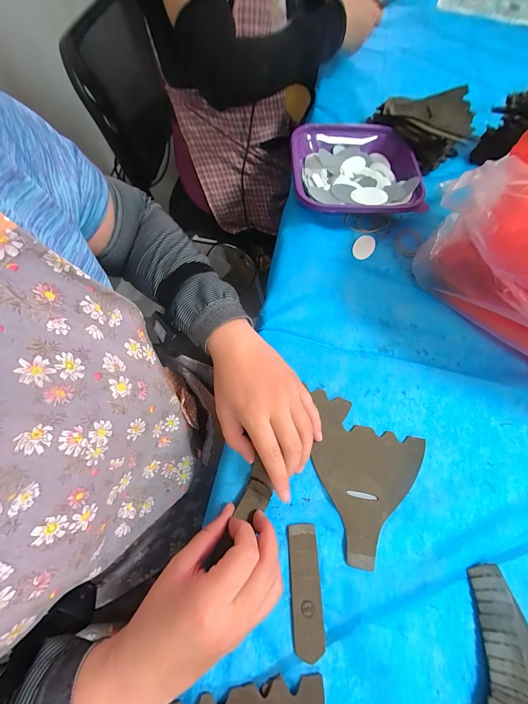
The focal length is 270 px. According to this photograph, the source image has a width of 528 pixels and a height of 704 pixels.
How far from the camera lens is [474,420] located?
309 millimetres

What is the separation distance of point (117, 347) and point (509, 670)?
41.0cm

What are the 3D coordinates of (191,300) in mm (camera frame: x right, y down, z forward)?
(-78, -56, 298)

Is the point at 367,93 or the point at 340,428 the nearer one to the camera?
the point at 340,428

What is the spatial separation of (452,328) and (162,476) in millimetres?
388

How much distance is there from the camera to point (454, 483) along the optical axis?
28.1 centimetres

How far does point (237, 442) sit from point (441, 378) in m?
0.25

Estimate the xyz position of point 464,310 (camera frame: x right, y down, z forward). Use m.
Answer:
(0.247, -0.051, 0.337)

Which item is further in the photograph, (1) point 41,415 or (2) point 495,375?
(2) point 495,375

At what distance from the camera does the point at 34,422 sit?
170mm

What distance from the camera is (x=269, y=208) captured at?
0.74 m

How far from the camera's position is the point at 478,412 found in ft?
1.03

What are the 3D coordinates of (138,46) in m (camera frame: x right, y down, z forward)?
(-0.321, -0.780, 0.700)

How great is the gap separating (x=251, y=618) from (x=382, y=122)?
66.5 cm

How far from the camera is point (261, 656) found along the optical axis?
226 millimetres

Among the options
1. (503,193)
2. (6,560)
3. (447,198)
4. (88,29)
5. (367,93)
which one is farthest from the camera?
(88,29)

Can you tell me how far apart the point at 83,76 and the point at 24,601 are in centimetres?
85.0

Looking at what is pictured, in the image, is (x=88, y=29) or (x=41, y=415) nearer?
(x=41, y=415)

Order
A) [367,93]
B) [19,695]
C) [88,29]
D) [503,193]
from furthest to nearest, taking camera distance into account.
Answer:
[88,29] → [367,93] → [503,193] → [19,695]

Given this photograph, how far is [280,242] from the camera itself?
16.10 inches

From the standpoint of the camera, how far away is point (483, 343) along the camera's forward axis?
34.6 centimetres

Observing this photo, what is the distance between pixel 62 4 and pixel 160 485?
4.526 ft

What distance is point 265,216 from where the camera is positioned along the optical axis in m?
0.77
